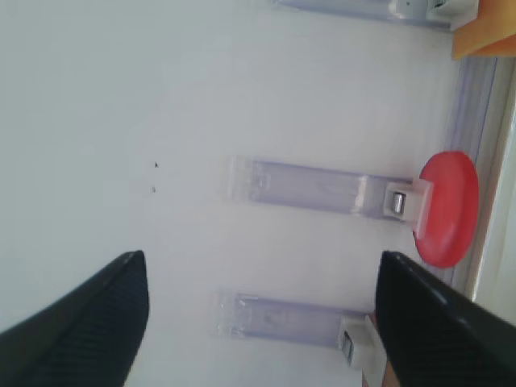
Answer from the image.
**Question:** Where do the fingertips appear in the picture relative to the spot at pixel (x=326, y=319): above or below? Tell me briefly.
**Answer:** In the picture, the fingertips are above the spot at pixel (x=326, y=319).

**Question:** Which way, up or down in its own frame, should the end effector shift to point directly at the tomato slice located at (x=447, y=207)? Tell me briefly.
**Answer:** Go down.

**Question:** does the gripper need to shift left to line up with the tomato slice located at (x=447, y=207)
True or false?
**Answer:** False

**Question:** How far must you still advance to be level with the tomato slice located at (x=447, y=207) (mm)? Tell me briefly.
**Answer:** Still 130 mm.

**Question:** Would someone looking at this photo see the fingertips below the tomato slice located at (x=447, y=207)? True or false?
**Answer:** True.

